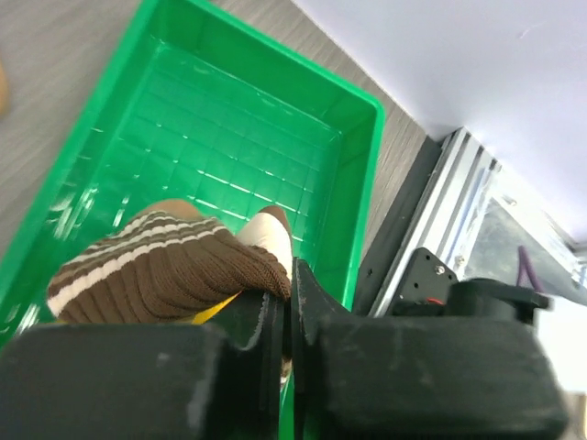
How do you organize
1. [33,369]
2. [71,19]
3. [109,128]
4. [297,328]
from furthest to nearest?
[71,19] → [109,128] → [297,328] → [33,369]

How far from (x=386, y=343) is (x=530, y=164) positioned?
23.78 inches

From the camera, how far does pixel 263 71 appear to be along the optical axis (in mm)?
364

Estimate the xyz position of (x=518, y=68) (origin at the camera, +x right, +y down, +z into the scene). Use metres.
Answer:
(0.268, -0.184, 0.426)

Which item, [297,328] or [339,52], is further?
[339,52]

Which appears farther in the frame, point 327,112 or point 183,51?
point 327,112

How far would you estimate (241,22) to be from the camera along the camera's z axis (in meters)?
0.33

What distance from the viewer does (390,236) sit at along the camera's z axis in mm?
435

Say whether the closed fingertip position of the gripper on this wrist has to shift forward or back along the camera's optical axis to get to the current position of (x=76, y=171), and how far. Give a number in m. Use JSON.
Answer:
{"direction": "forward", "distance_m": 0.106}

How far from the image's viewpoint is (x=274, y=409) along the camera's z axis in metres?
0.07

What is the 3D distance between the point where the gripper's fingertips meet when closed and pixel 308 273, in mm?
29

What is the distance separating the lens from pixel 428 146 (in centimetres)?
50.3

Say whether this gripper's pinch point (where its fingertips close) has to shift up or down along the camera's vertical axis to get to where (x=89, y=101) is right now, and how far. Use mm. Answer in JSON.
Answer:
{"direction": "up", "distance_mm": 104}

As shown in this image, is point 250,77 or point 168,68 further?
point 250,77

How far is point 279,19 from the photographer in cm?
42.7

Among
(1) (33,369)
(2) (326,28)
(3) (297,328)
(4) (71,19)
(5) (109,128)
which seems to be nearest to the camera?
(1) (33,369)

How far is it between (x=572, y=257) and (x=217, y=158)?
579mm

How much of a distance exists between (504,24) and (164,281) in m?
0.46

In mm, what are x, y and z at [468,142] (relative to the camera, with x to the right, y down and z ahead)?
(255, -117, 524)

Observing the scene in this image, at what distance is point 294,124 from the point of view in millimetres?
399

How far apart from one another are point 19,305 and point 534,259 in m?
0.61

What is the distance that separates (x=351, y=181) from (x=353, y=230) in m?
0.06

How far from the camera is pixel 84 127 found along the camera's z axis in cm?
24.8

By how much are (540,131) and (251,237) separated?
49.8 centimetres

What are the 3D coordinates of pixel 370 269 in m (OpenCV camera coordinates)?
(0.086, 0.054, 0.411)

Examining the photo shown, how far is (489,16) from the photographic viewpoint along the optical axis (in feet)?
1.30

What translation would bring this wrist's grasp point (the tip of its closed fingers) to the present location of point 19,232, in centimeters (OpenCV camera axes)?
(-16.5, -1.2, 6.9)
